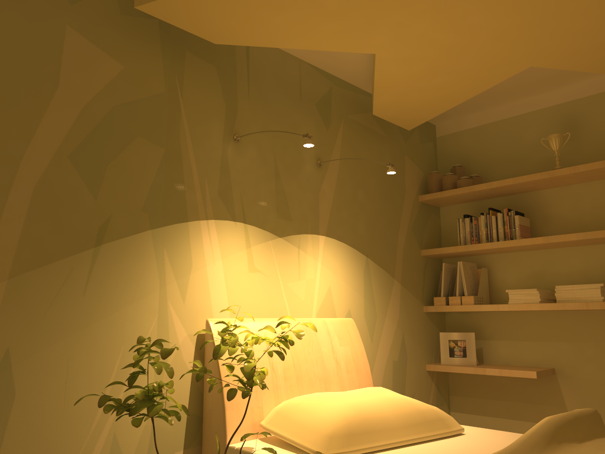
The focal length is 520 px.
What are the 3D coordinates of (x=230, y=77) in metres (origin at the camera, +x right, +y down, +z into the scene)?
(-0.37, -0.77, 2.68)

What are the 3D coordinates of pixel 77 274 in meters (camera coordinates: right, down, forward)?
(-0.86, 0.18, 2.00)

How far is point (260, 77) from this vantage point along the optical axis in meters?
2.84

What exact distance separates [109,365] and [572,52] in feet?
8.31

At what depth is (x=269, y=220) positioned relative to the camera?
9.03 feet

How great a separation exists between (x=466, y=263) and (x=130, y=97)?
96.8 inches

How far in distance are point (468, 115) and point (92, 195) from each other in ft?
9.54

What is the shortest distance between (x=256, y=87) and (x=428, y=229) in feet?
5.81

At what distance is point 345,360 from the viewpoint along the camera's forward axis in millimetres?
2808

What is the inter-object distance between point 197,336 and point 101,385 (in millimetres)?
464

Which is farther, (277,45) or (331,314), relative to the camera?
(331,314)

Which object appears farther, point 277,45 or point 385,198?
point 385,198

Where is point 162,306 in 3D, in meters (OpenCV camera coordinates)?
(-0.60, 0.34, 2.24)

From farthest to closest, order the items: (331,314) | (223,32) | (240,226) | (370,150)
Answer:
(370,150) > (331,314) > (240,226) > (223,32)

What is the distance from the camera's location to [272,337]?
2.53 metres

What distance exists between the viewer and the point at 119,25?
2264 millimetres

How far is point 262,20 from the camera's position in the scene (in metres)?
2.25

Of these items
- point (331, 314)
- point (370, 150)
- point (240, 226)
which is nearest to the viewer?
point (240, 226)

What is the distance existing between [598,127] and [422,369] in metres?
1.94

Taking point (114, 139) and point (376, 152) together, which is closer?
point (114, 139)

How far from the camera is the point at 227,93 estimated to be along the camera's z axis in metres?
2.66

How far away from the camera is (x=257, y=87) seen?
281cm

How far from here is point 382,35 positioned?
2373mm
